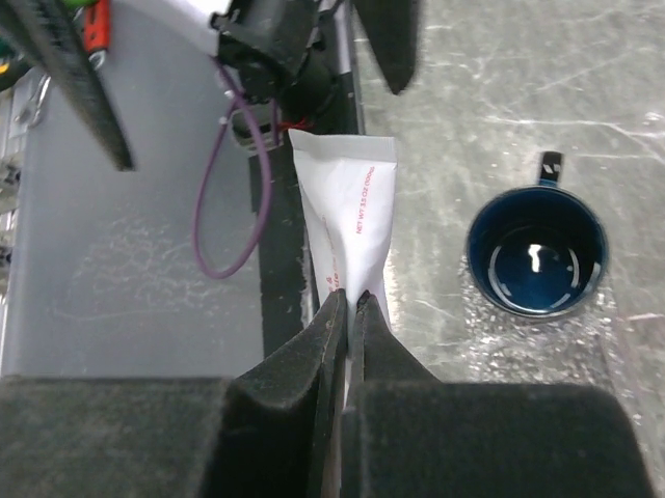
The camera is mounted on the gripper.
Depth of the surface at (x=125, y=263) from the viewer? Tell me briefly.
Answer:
The camera is 0.552 meters from the surface at (x=125, y=263).
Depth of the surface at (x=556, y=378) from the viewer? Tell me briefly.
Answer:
The camera is 0.339 meters from the surface at (x=556, y=378).
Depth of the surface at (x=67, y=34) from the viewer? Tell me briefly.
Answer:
The camera is 0.102 meters from the surface at (x=67, y=34).
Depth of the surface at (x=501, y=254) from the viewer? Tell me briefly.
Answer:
The camera is 0.365 meters from the surface at (x=501, y=254).
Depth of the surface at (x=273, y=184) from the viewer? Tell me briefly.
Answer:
The camera is 0.486 meters from the surface at (x=273, y=184).
